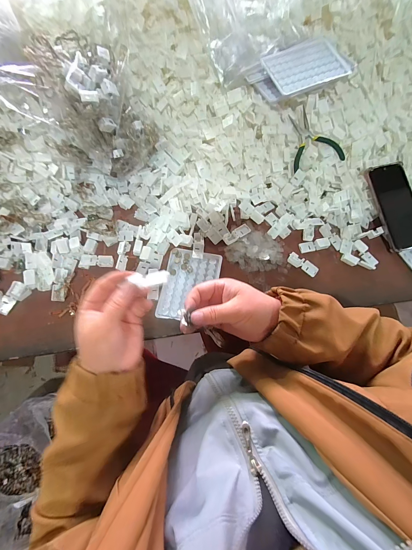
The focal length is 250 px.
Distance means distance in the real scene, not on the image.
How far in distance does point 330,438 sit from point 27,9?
2.714 ft

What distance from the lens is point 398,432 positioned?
0.576 feet

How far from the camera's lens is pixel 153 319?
412 millimetres

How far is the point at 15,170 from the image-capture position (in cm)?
46.7

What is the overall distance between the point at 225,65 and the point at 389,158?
368mm

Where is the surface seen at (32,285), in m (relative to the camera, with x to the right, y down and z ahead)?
(-0.292, 0.018, 0.421)

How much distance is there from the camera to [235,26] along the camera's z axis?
475 millimetres

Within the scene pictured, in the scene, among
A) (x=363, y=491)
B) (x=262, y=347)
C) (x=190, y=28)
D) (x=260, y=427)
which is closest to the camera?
(x=363, y=491)

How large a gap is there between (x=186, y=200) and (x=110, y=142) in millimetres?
175

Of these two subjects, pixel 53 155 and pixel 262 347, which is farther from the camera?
pixel 53 155

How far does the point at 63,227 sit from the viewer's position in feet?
1.52

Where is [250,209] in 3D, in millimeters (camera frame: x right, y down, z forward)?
(86, -126, 484)

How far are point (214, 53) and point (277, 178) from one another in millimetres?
257

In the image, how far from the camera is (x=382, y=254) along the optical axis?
474 mm

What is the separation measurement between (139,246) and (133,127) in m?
0.24

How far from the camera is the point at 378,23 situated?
510mm

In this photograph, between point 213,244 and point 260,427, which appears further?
point 213,244

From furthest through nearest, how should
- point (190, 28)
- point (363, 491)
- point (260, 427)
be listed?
point (190, 28) → point (260, 427) → point (363, 491)

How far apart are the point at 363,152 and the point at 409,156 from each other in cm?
10.4

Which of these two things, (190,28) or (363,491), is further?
(190,28)

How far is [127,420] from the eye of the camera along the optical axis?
0.29 m

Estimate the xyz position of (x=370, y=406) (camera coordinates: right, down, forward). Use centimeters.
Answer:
(13.1, 10.5, 20.0)

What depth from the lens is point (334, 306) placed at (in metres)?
0.32
